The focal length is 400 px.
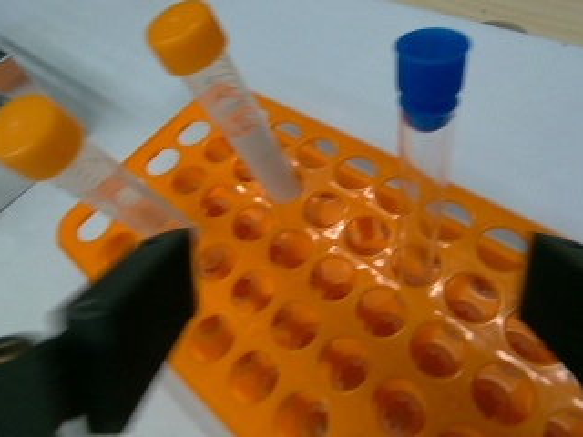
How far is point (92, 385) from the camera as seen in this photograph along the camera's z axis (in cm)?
5.9

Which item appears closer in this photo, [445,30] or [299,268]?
[445,30]

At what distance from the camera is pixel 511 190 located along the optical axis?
0.662ft

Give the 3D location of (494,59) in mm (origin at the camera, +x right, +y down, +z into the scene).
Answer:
(134, -106, 253)

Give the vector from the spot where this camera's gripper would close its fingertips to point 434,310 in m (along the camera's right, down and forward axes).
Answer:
(0.034, 0.023, 0.023)

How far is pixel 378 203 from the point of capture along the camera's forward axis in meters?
0.163

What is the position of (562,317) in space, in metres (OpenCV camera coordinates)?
(0.054, 0.020, 0.075)

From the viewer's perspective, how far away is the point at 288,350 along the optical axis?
0.455 ft

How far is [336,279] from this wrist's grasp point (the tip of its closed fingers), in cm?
4.3

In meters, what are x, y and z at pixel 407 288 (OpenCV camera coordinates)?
(0.042, 0.025, 0.141)

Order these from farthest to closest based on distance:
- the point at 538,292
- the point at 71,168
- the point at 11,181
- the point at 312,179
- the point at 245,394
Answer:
1. the point at 11,181
2. the point at 312,179
3. the point at 245,394
4. the point at 71,168
5. the point at 538,292

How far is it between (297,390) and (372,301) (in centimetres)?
4.0

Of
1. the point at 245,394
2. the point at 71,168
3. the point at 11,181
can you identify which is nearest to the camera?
the point at 71,168

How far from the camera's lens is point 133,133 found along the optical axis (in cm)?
30.0

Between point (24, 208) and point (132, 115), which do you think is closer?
point (24, 208)

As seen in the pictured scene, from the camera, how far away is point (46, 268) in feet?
0.825

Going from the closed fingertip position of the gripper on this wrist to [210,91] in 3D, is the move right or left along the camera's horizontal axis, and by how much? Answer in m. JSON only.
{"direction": "left", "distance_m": 0.041}

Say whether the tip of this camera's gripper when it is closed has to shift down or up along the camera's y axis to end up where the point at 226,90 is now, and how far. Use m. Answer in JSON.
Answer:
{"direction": "up", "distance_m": 0.049}

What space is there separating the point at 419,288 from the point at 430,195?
0.132 ft

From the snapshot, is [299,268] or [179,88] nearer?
[299,268]

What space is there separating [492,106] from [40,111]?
0.754 ft

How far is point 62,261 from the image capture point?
0.825 feet

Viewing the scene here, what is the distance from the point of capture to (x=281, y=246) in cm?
16.4

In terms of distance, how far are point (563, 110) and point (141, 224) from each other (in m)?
0.234

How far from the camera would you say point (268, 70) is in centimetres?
30.1
